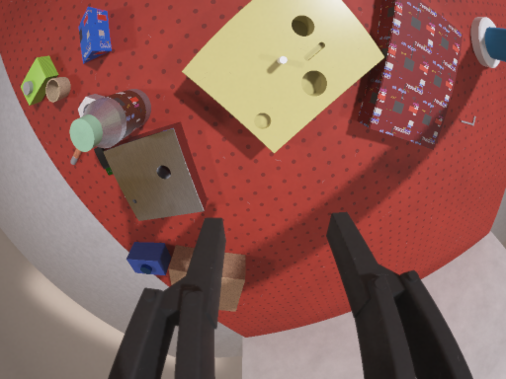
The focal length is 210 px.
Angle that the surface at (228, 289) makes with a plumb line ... 90 degrees
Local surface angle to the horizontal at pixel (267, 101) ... 0 degrees
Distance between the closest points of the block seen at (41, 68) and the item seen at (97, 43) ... 5 cm
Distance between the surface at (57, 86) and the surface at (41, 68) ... 4 cm
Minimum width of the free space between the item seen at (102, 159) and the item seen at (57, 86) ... 9 cm
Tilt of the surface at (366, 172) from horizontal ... 0 degrees
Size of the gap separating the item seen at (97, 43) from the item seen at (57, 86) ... 3 cm
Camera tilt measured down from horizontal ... 58 degrees
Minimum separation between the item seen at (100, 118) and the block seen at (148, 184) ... 1 cm
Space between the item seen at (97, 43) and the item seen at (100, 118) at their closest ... 6 cm
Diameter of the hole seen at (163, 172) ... 2 cm
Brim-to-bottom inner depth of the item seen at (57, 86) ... 2 cm
